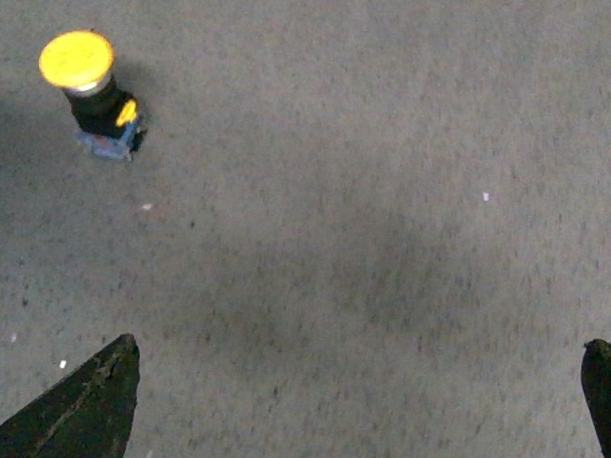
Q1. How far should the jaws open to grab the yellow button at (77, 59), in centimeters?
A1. 3.8 centimeters.

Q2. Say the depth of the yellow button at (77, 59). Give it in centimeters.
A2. 27.6 centimeters.

